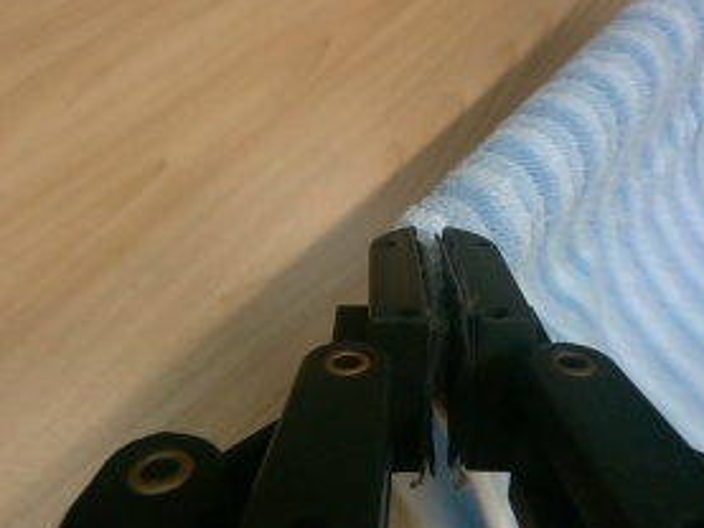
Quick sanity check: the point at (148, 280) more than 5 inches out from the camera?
Yes
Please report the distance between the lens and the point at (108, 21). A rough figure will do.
10 inches
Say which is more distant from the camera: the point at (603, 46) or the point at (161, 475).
The point at (603, 46)
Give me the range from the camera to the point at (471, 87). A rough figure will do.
10 inches
